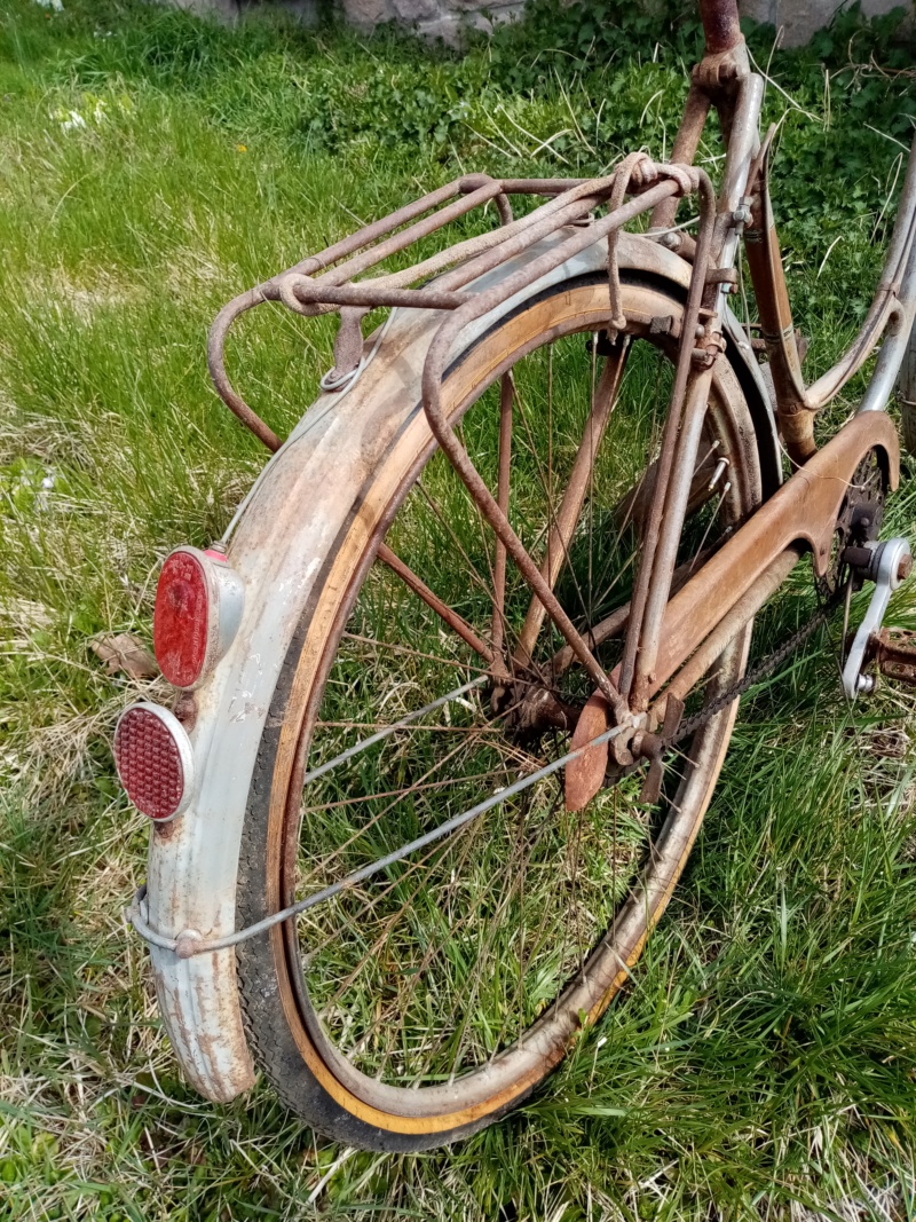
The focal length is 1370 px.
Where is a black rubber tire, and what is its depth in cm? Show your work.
Pixel: (261, 952)
Endpoints: (292, 1105), (554, 286)
Size in the image = sqrt((554 - 292)^2 + (1105 - 286)^2) = 860 px
Actual size: about 51.8 cm
Distance = focal length * actual size / size in the image = 1370 * 51.8 / 860 = 82.5 cm
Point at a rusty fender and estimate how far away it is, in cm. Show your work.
Pixel: (261, 654)
Endpoints: (170, 1039), (561, 233)
Size in the image = sqrt((561 - 170)^2 + (1039 - 233)^2) = 896 px
Actual size: about 51.5 cm
Distance = focal length * actual size / size in the image = 1370 * 51.5 / 896 = 78.7 cm
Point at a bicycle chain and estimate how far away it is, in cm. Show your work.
Pixel: (755, 671)
Endpoints: (664, 749), (843, 593)
Size in the image = sqrt((843 - 664)^2 + (749 - 593)^2) = 237 px
Actual size: about 20.1 cm
Distance = focal length * actual size / size in the image = 1370 * 20.1 / 237 = 116.2 cm
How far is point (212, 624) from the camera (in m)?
0.753
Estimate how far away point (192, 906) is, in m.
0.780
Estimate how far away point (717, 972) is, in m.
1.170
